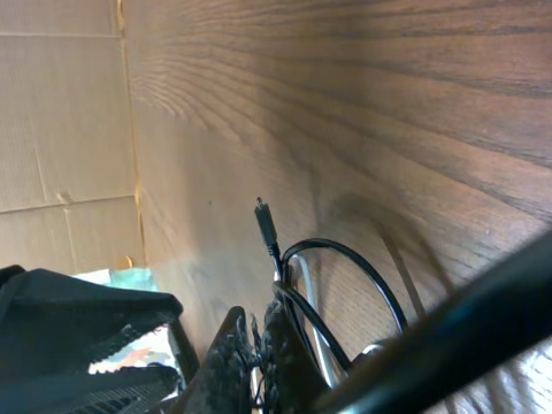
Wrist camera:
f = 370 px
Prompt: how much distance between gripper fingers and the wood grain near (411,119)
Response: It's 10.8 centimeters.

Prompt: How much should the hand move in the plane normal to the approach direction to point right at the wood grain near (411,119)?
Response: It's 6.4 centimeters right and 4.1 centimeters up.

